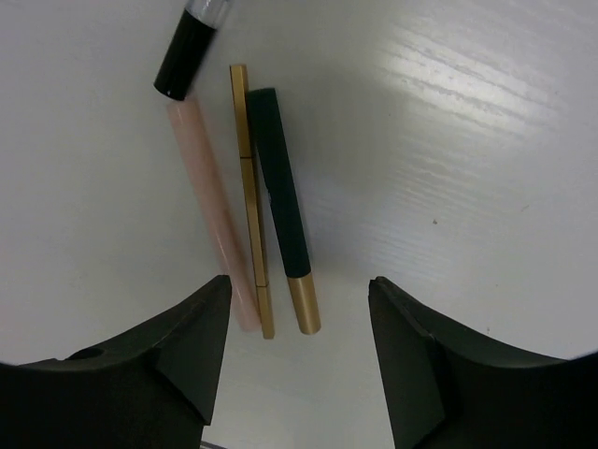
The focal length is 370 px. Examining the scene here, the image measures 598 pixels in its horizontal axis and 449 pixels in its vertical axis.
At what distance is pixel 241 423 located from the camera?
10.59 inches

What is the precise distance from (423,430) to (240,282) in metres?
0.137

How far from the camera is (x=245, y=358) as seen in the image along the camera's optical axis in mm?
238

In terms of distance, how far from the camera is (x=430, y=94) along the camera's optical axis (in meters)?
0.154

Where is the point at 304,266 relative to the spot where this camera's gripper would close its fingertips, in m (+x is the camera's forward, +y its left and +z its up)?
(0.041, -0.002, 0.003)

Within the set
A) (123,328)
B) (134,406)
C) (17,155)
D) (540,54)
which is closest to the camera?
(134,406)

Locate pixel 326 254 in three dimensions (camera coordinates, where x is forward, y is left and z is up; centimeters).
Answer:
(19.6, -1.1, -1.4)

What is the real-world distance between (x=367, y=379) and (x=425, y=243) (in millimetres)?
103

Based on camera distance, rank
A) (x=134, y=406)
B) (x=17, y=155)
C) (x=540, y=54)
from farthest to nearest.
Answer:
(x=17, y=155)
(x=540, y=54)
(x=134, y=406)

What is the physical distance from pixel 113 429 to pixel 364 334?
0.174 meters

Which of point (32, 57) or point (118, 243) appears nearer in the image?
point (32, 57)

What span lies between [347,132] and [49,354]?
0.258 m

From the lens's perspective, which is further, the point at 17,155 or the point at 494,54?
the point at 17,155

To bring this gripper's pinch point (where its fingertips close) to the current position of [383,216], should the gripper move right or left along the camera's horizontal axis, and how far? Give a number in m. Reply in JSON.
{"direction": "right", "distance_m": 0.041}

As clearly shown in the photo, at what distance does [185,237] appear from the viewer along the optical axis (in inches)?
7.88

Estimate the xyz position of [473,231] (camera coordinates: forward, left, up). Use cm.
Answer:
(18.1, -8.3, -0.1)

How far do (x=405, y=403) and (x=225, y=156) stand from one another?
0.131 metres

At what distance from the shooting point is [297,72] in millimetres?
156

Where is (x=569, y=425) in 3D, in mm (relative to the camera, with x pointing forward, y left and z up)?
(42, -30, -23)

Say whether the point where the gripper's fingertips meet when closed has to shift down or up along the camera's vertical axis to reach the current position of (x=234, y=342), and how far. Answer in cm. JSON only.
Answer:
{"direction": "down", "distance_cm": 5.0}

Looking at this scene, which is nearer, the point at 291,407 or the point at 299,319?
the point at 299,319

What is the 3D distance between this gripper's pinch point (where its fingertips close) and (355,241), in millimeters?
53

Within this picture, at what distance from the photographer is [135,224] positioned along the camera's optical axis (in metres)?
0.200

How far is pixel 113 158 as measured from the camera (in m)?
0.183

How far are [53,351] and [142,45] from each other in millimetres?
220

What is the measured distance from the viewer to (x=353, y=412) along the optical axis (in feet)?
0.822

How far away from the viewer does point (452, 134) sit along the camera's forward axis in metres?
0.161
